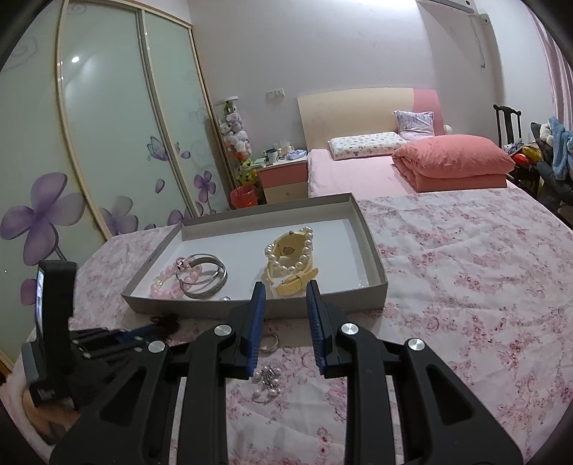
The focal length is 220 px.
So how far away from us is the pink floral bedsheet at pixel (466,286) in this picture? 6.8in
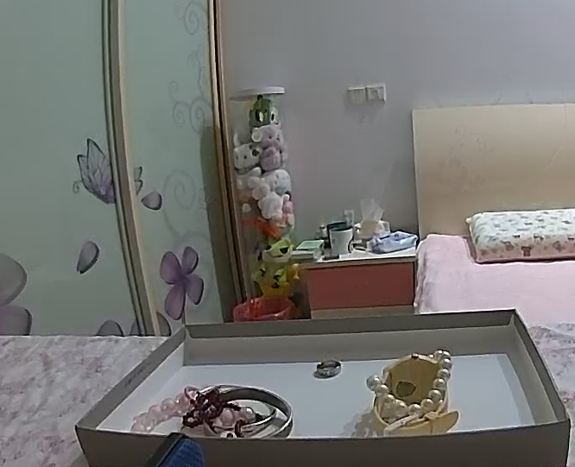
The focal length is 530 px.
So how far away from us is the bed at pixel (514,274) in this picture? 64.2in
